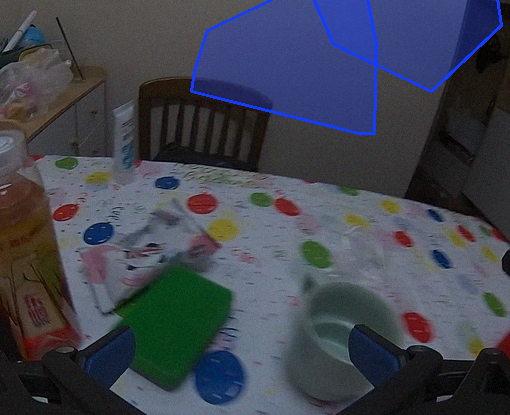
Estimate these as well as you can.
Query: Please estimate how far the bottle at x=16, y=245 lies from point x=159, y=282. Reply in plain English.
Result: distance from the bottle at x=16, y=245 to point x=159, y=282 is roughly 148 mm
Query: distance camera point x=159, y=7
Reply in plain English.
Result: Looking through the camera, point x=159, y=7 is about 940 mm away.
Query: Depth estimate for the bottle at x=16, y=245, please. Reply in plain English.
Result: In camera coordinates, the bottle at x=16, y=245 has a depth of 171 mm.
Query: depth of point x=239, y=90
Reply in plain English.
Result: The depth at point x=239, y=90 is 1065 mm.
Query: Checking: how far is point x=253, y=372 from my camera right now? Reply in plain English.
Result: Point x=253, y=372 has a depth from the camera of 267 mm.
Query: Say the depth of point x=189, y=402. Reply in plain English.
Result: The distance from the camera to point x=189, y=402 is 231 mm.
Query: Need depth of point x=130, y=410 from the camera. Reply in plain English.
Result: The camera sees point x=130, y=410 at a depth of 59 mm.
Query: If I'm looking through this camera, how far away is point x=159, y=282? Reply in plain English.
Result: Relative to the camera, point x=159, y=282 sits at a depth of 297 mm.
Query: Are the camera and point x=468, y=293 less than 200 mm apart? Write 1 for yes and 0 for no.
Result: 0
